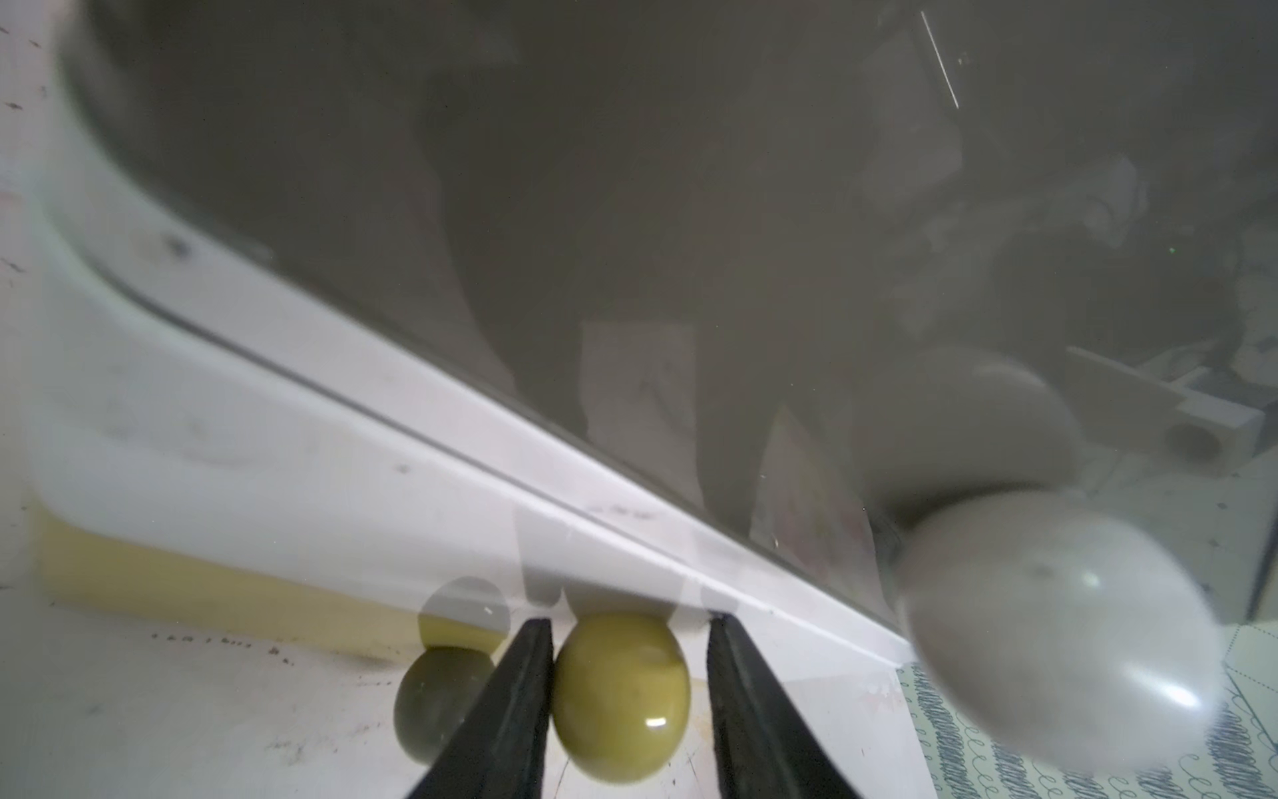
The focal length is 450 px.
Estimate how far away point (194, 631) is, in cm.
12.1
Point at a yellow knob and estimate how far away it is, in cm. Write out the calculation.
Position in the image: (620, 699)
Endpoints: (552, 693), (690, 703)
Size in the image = sqrt((690 - 552)**2 + (703 - 693)**2) = 138 px
Real size ~ 2.6 cm
Distance from the camera = focal length * real size / size in the image = 450 * 2.6 / 138 = 8.5 cm
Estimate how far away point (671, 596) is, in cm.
8.2
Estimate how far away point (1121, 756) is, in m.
0.044
